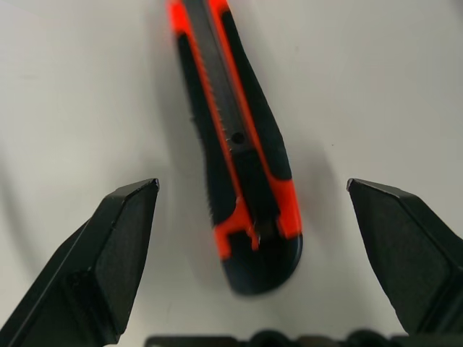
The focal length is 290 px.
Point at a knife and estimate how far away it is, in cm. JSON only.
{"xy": [239, 159], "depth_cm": 11.5}
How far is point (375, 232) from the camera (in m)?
0.087
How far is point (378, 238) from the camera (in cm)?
8.5
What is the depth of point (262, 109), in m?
0.118
